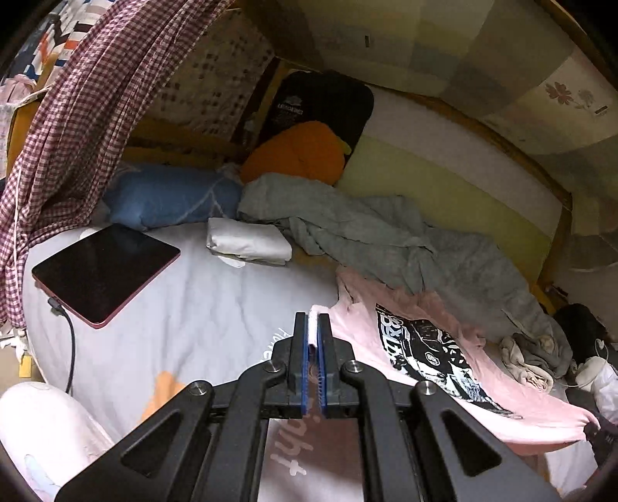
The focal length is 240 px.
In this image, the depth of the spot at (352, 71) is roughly 890 mm.
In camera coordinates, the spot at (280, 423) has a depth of 186 mm.
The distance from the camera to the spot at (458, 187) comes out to 1034 mm.
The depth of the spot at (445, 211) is 1075 mm.
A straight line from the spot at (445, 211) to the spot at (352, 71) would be 862 mm long.
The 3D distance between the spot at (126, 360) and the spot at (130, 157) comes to 680 mm.
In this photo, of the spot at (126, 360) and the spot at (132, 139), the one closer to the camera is the spot at (126, 360).
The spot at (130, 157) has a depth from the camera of 545 mm.
